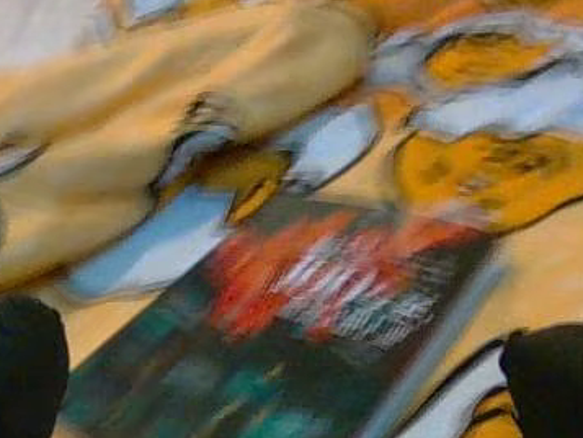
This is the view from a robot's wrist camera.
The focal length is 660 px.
Find the real distance, not the image one, between the surface at <89, 231> and the book at <286, 353>. (in mm) No need to be exact. Just the number.
Answer: 145
camera to the surface at <252, 46> longer than camera to the book at <286, 353>?
Answer: Yes.
Checking: how far is the surface at <89, 231> from my camera right now? (in mm) No need to be exact. Just the number.
Answer: 362
Which is nearer in depth, the surface at <378, 314> or the surface at <466, 133>?
Answer: surface at <378, 314>
Along the viewing direction, how far away is the surface at <152, 236>? (in mm) No need to be exact. Just the number.
Answer: 386
